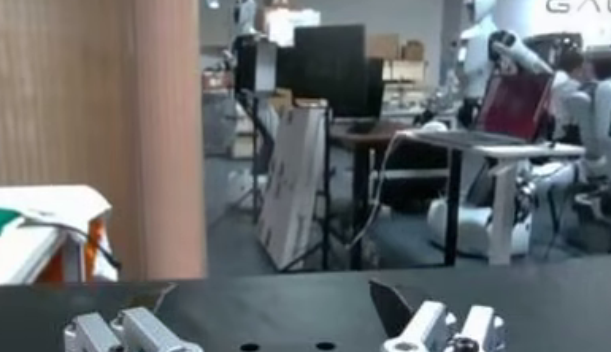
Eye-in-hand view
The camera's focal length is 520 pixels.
the spot at <273, 211> depth (from camera): 3.03 metres
the spot at <592, 107> depth from viewpoint: 2.16 metres
the spot at <67, 86> camera depth: 1.63 metres
